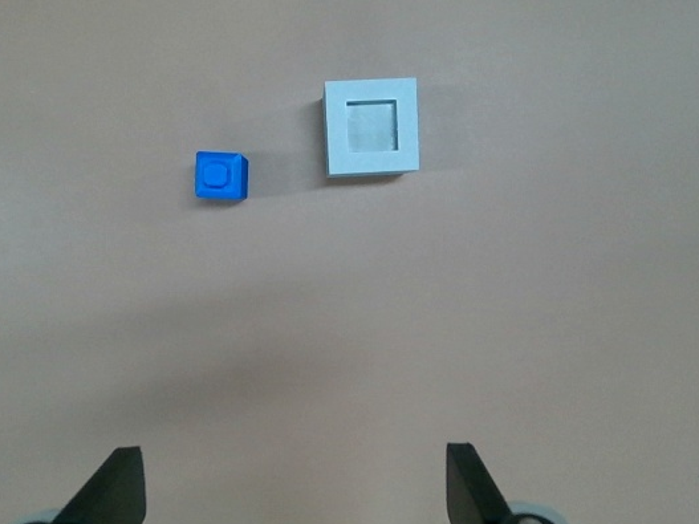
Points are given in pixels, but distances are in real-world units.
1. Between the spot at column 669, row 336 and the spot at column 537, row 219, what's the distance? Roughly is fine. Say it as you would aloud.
twenty-three centimetres
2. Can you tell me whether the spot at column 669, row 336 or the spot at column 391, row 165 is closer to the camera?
the spot at column 391, row 165
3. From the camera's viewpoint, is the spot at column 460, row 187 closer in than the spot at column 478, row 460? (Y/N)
N
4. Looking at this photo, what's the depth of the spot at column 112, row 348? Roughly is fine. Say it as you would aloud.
fifty-eight centimetres
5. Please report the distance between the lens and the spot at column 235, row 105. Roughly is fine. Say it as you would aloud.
fifty-seven centimetres
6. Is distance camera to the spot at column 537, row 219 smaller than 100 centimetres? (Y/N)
Y
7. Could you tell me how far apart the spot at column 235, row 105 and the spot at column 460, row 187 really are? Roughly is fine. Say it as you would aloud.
twenty-seven centimetres
